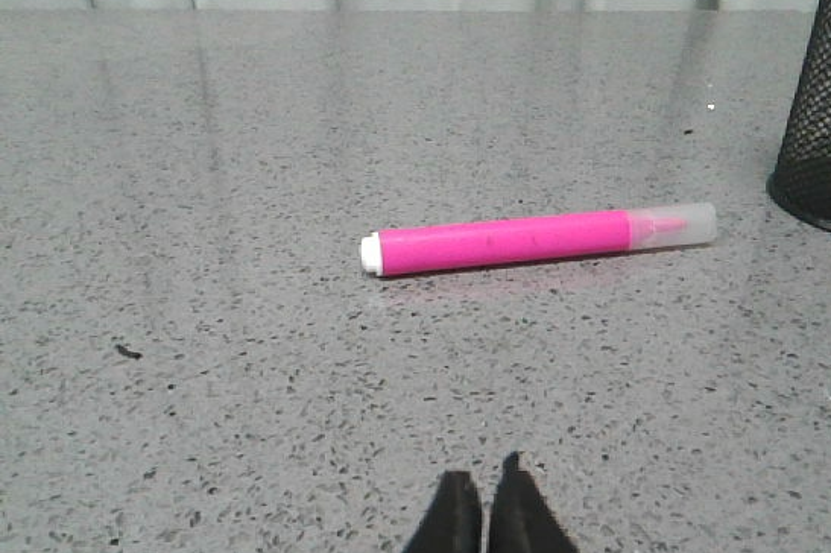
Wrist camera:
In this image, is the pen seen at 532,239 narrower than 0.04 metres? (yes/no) Yes.
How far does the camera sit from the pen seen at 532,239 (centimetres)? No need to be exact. Depth: 26 centimetres.
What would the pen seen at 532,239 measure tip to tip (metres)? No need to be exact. My estimate is 0.13 metres.
